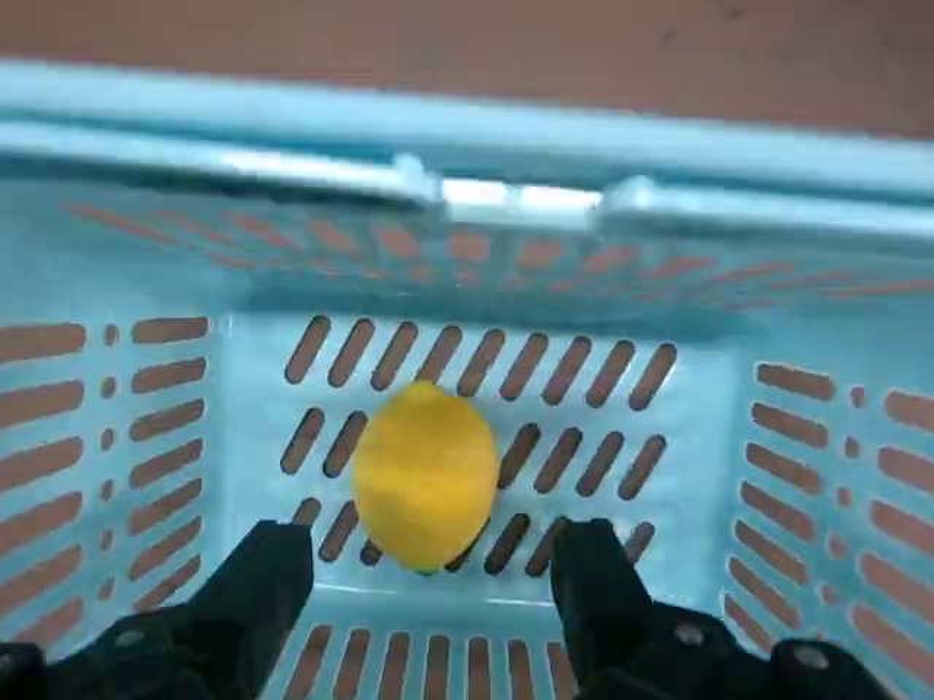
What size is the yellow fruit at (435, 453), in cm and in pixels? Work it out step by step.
Physical span ≈ 7.8 cm
Edge pixels: (385, 555), (463, 398)
Span in the image = √((463 − 385)² + (555 − 398)²) = 175 px
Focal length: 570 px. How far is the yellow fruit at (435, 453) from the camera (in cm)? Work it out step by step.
Depth = focal length × physical span / span in the image = 570 × 7.8 / 175 = 25.4 cm
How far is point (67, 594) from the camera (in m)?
0.190
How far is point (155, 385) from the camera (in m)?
0.228
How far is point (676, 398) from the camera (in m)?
0.286
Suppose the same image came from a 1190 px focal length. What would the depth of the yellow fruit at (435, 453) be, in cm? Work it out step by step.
Depth = focal length × physical span / span in the image = 1190 × 7.8 / 175 = 53.0 cm
